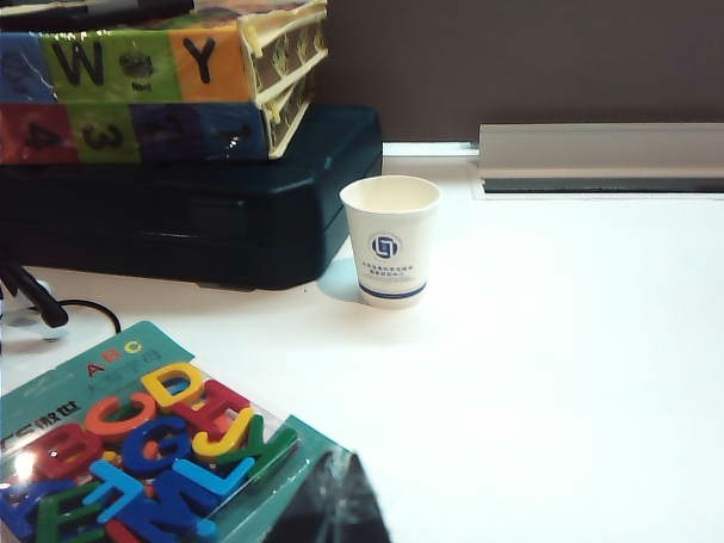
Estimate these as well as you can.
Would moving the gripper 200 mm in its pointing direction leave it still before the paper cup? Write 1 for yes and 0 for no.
1
